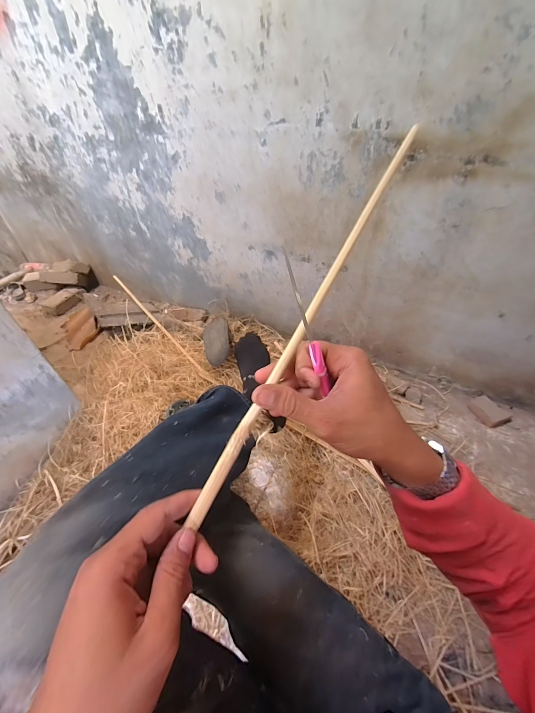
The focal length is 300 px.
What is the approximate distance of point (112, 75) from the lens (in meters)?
0.955

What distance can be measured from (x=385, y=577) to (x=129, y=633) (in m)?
0.765

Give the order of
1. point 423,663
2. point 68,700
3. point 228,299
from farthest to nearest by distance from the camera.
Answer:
point 228,299 → point 423,663 → point 68,700

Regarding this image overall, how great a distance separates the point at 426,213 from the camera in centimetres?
81.9

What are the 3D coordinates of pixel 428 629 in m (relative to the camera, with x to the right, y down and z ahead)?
(0.358, 0.609, 0.662)

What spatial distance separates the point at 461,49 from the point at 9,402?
134.7cm

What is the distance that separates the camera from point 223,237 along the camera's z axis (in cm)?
116.1

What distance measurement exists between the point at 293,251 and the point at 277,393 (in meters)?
0.922

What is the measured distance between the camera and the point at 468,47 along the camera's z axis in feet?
1.994

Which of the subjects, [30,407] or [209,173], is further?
[209,173]

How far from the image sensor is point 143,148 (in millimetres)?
1074

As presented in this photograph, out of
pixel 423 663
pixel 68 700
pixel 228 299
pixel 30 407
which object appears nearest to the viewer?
pixel 68 700

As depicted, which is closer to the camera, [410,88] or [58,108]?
[410,88]

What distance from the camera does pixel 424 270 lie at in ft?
3.011

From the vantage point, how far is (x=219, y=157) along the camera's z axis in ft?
3.191

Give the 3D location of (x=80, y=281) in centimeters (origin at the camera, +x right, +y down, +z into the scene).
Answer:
(-102.3, -41.1, 162.9)

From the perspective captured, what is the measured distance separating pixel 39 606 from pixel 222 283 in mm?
1214

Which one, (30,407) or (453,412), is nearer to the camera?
(30,407)

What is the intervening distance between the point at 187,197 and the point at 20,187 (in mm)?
1029

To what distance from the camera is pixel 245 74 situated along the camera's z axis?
0.802m

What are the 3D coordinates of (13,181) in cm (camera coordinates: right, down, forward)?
(-127.0, -87.4, 148.9)

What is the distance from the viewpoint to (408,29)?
62.9 centimetres

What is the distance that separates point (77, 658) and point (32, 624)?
79 mm
